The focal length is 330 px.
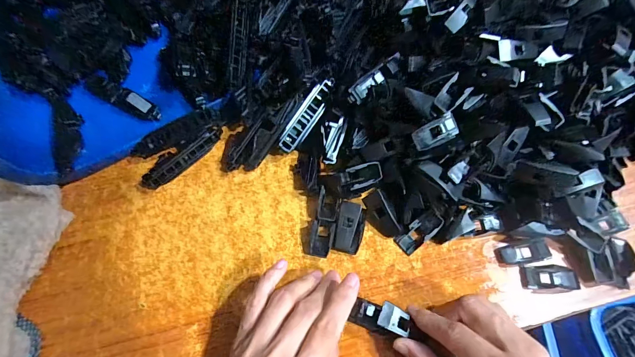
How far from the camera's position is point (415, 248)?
0.275m

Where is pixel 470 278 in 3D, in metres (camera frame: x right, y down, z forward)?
(0.125, 0.082, 0.269)

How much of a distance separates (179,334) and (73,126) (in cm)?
21.1

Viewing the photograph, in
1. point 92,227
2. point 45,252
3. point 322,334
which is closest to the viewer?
point 322,334

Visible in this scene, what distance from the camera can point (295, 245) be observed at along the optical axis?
279 millimetres

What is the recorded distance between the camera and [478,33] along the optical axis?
0.912 feet

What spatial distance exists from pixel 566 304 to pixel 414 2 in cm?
28.7

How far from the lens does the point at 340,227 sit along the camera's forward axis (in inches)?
10.72

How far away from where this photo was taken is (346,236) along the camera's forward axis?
0.890 feet

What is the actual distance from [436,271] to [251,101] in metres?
0.221

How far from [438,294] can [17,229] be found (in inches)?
13.20

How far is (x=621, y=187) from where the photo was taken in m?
0.301

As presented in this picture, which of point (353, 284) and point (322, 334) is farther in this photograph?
point (353, 284)

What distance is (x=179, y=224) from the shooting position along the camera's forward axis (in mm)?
287

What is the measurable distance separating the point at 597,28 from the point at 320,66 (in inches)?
9.46

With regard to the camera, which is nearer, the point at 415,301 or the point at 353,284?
the point at 353,284

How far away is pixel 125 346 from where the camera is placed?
24.6 centimetres

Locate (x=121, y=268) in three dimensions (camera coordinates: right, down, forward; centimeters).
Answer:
(-16.1, 7.4, 27.0)

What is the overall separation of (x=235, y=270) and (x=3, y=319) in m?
0.161

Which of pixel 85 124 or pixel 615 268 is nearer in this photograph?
pixel 615 268

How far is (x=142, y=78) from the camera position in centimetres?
32.6

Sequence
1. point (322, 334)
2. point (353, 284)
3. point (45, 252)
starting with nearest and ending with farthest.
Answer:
1. point (322, 334)
2. point (353, 284)
3. point (45, 252)

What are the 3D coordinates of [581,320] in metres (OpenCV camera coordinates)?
(0.441, 0.239, 0.550)
